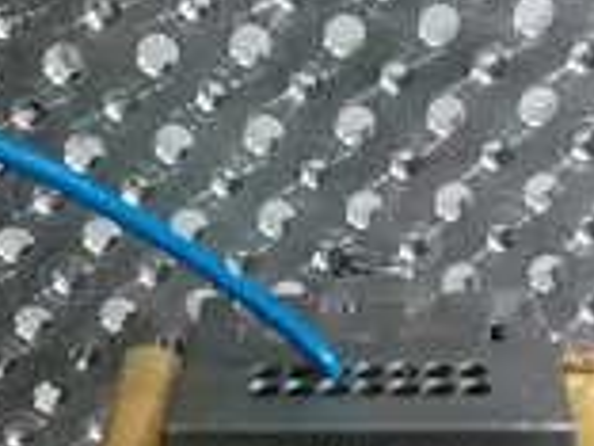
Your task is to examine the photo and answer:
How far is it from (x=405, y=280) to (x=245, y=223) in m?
0.04

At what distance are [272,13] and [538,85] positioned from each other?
0.06 metres

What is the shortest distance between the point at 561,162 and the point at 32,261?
0.397 ft

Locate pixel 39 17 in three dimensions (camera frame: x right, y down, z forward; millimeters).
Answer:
(-53, -43, 243)

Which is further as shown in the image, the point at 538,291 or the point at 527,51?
the point at 538,291

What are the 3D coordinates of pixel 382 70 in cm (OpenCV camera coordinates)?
(1.8, -3.3, 24.4)

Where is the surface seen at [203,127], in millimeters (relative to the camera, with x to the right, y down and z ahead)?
(-20, -21, 250)

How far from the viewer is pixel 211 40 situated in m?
0.24

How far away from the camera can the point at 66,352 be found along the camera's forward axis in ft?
0.90

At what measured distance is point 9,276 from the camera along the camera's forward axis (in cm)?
26.6

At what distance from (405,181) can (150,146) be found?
5.6 centimetres

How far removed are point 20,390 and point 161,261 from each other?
1.90 inches

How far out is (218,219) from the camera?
10.16 inches

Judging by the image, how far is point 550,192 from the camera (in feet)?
0.83

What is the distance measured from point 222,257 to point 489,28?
0.08 metres

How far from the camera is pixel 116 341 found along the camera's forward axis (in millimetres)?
271

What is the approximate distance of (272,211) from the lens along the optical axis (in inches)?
10.24

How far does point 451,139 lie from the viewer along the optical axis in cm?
24.7

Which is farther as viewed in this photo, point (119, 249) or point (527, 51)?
point (119, 249)

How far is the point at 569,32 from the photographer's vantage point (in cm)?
23.7
